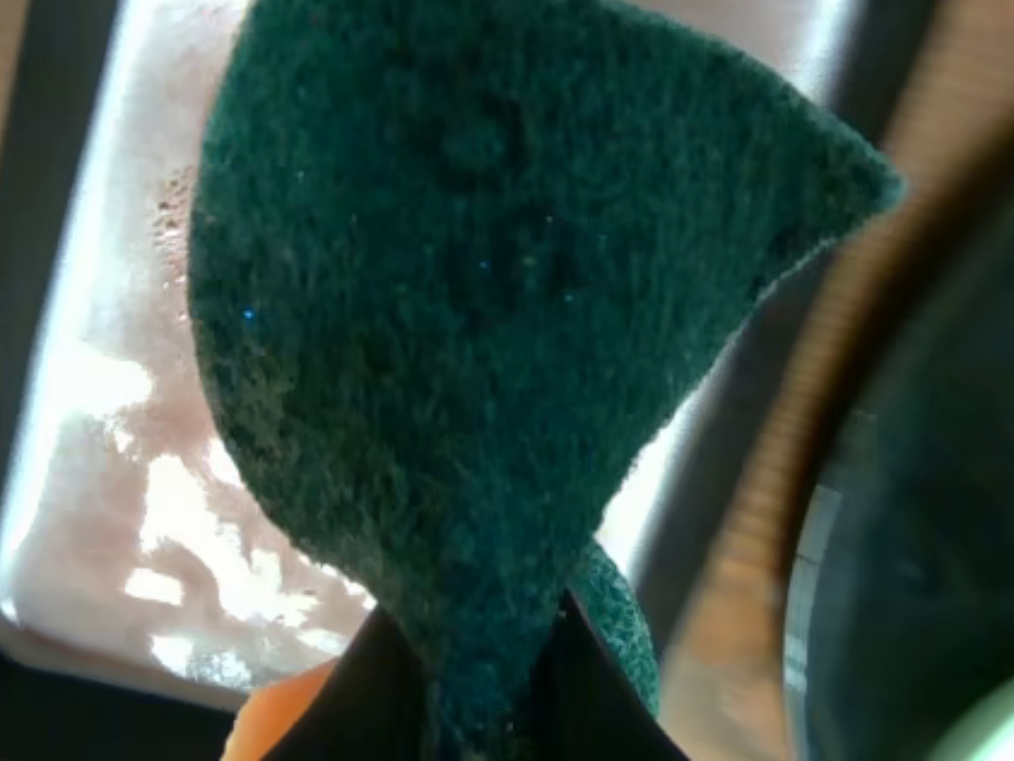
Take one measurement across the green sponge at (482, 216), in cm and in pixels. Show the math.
True size: about 6.0 cm
Opposite edges: (266, 511), (636, 9)
Size in pixels = sqrt((636 - 266)^2 + (511 - 9)^2) = 624 px
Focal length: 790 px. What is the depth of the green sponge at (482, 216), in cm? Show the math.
Distance from the camera = focal length * true size / size in pixels = 790 * 6.0 / 624 = 7.6 cm
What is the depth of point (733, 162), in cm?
7.5
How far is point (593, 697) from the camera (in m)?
0.063
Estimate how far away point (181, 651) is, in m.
0.234
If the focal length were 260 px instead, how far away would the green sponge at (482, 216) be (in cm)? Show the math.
Distance from the camera = focal length * true size / size in pixels = 260 * 6.0 / 624 = 2.5 cm
